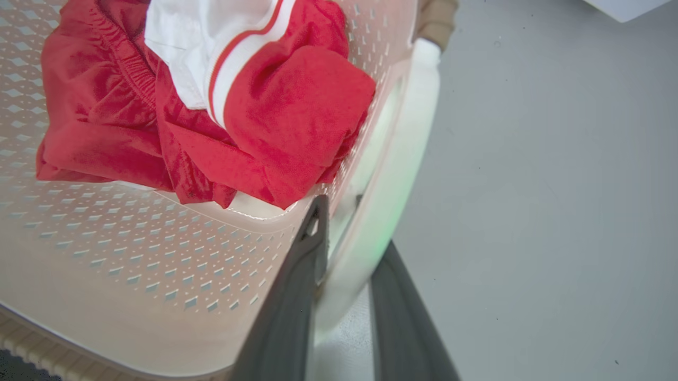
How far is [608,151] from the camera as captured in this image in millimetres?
278

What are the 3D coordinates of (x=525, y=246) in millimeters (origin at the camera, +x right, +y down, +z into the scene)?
(210, 64, 288)

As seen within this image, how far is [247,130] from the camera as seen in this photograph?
0.153 m

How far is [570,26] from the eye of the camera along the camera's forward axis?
0.890ft

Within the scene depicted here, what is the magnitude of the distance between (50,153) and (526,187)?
0.428 m

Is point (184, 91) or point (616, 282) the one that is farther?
point (616, 282)

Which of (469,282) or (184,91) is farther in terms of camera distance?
(469,282)

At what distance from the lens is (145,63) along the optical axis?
191 millimetres

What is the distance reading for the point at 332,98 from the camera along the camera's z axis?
0.147m

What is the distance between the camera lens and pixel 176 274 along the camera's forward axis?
0.182m

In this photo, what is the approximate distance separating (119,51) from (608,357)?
576 millimetres

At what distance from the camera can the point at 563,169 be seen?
0.282 metres

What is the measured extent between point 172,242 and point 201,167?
66 millimetres

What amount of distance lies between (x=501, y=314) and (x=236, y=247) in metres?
0.293

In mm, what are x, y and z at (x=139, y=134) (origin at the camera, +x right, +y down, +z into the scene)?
(-150, -41, 194)

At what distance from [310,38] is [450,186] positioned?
212 mm

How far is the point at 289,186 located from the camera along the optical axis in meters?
0.175

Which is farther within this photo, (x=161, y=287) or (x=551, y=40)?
(x=551, y=40)

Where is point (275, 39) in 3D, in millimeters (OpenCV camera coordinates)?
(-37, -91, 157)

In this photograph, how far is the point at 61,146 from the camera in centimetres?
17.6

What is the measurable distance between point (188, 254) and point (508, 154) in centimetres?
32.6
